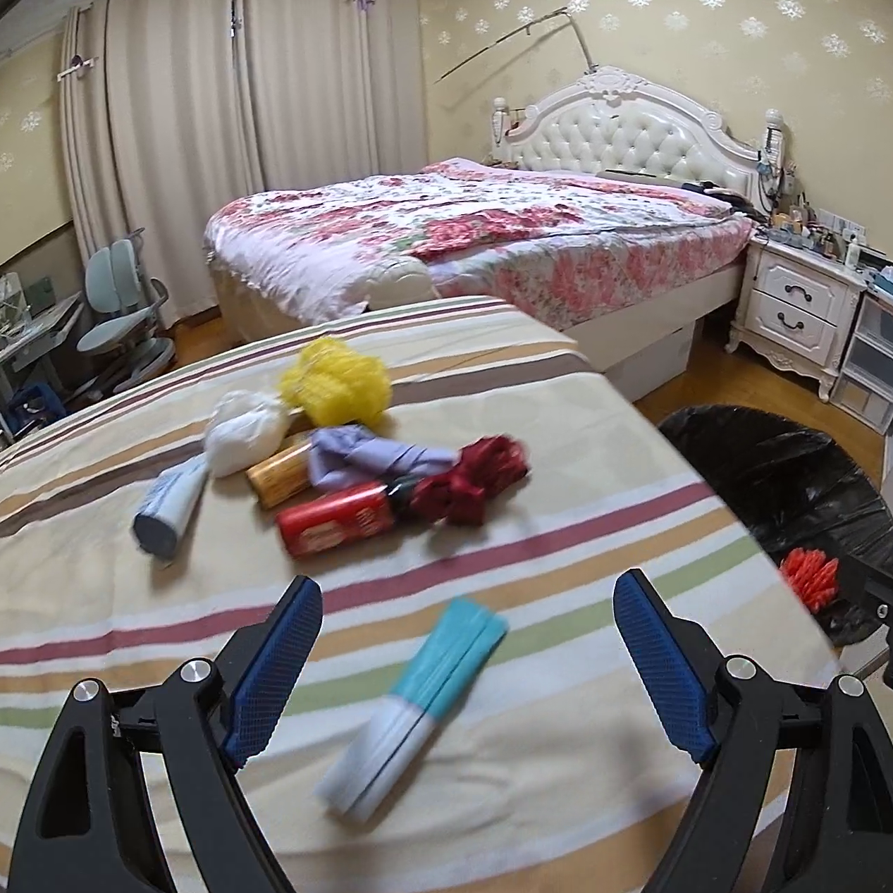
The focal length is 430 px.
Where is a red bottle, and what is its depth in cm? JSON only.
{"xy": [364, 511], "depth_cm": 18.4}
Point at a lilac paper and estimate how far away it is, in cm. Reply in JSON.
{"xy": [345, 457], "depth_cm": 20.3}
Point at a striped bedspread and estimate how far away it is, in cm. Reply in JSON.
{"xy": [549, 794], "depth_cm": 10.9}
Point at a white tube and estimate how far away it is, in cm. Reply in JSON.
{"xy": [165, 511], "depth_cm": 17.7}
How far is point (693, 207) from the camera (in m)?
1.166
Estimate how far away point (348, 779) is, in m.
0.104
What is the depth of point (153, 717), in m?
0.056
